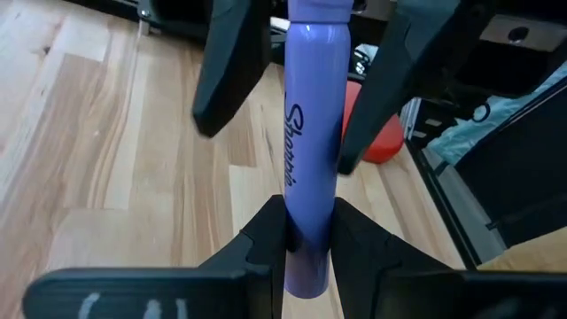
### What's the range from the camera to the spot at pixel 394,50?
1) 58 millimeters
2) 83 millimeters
2)

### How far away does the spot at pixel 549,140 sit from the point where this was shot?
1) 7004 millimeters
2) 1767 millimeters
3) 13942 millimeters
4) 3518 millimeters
2)

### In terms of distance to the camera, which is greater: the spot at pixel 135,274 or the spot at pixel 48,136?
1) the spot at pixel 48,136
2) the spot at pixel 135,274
1)

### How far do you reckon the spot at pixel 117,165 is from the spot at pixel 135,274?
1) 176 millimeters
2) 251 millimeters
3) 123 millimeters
2)

